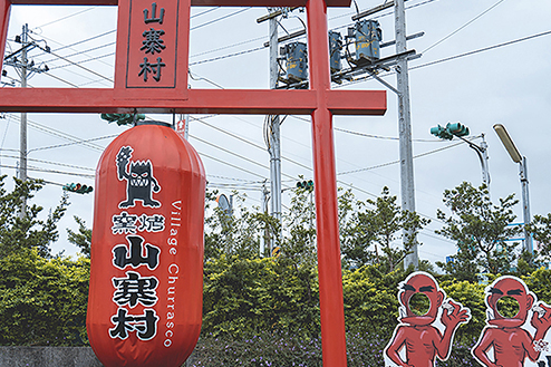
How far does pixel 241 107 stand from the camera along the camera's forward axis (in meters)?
6.61

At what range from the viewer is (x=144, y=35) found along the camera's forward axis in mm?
6742

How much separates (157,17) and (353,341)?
535cm

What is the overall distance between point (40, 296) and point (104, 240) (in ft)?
12.5

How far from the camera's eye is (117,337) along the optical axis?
5.53m

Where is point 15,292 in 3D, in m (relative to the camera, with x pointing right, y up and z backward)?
(-3.99, -1.68, -8.79)

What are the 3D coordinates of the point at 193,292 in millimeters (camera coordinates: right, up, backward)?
(-840, -1122, -5857)

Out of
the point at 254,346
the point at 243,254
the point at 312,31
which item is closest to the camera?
the point at 312,31

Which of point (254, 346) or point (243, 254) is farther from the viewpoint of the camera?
point (243, 254)

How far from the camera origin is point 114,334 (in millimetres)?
5539

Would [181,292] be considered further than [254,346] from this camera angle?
No

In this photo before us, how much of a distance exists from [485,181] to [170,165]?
11628 millimetres

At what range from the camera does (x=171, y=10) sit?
6.81 metres

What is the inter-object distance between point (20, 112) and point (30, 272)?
334 cm

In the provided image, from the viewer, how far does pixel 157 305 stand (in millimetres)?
5578

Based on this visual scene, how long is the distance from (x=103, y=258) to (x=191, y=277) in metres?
0.90

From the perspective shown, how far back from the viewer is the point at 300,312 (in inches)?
368

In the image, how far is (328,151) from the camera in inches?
255

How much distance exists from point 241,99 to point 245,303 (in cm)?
404

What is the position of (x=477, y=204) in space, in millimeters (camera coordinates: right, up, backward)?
(3648, -384, -10257)

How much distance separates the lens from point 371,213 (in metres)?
10.3

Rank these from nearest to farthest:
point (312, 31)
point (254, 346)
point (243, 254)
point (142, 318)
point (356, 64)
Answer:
point (142, 318)
point (312, 31)
point (254, 346)
point (243, 254)
point (356, 64)

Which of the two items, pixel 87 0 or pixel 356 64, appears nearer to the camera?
pixel 87 0
